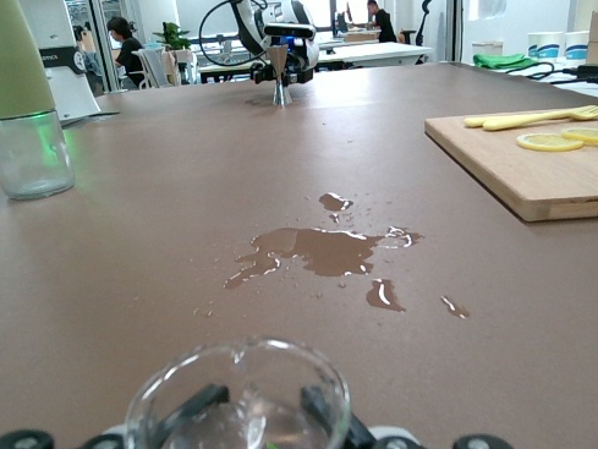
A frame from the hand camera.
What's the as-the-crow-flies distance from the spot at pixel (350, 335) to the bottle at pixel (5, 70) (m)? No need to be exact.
0.43 m

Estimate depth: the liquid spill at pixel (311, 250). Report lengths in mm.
317 mm

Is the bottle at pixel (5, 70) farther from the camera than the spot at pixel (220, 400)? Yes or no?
yes

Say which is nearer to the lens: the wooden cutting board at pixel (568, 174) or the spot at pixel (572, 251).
the spot at pixel (572, 251)

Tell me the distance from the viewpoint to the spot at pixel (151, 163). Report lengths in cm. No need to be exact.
60 cm

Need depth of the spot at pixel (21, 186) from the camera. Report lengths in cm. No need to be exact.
49 cm

